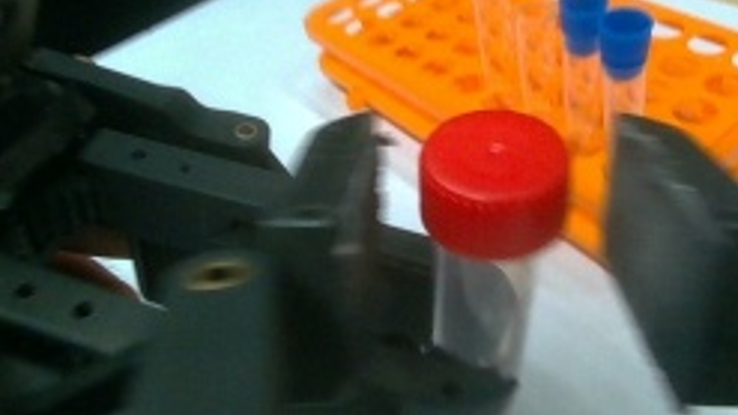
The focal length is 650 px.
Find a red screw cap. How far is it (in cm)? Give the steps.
Pixel: (494, 165)
Endpoints: (422, 185), (566, 185)
Apparent span = 566 - 422 = 144 px
True span ≈ 1.8 cm
Distance = focal length * true span / apparent span = 650 * 1.8 / 144 = 8.1 cm
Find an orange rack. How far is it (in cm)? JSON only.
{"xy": [392, 31], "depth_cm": 35.2}
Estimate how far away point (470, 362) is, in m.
0.11
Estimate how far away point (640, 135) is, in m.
0.09
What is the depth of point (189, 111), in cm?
14.7
